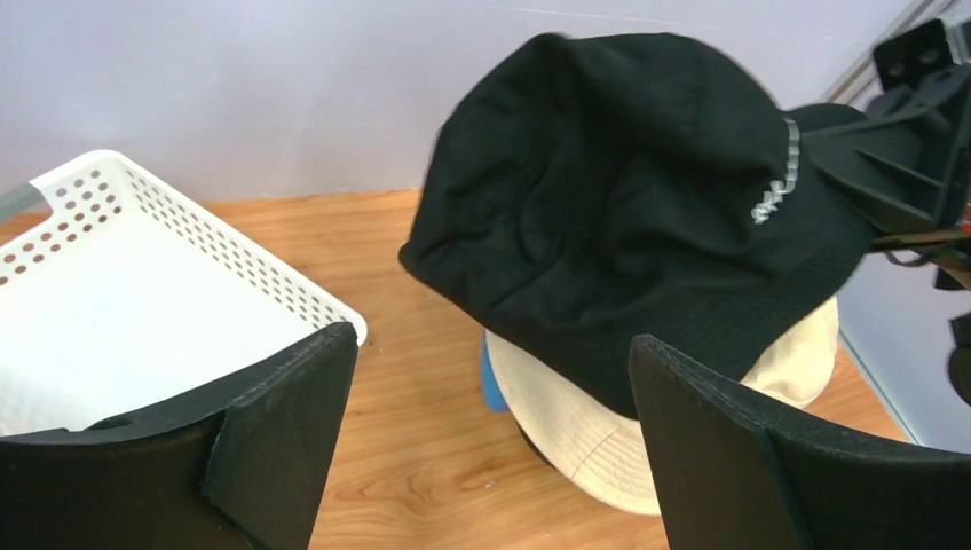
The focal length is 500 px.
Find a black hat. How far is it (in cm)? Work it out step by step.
Pixel: (615, 157)
Opposite edges: (432, 154), (838, 288)
Apparent span = √((838 - 432)² + (288 - 154)²) = 428 px
Real span ≈ 21.6 cm
Distance = focal length · real span / apparent span = 500 · 21.6 / 428 = 25.2 cm
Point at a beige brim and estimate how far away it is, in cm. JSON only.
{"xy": [587, 440], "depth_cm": 33.9}
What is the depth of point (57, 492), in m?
0.052
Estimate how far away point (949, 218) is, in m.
0.245
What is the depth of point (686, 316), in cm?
23.6
